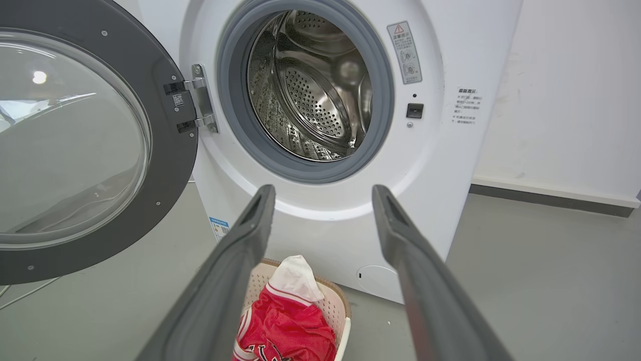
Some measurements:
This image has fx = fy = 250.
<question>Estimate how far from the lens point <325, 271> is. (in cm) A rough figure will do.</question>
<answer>63cm</answer>
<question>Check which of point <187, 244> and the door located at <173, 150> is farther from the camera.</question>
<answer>point <187, 244></answer>
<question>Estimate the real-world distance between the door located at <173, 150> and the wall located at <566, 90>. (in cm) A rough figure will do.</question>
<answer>108cm</answer>
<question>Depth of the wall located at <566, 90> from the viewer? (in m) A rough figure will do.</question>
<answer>0.71m</answer>
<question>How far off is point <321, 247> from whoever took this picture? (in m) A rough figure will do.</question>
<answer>0.59m</answer>
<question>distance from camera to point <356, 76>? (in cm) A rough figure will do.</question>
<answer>75cm</answer>
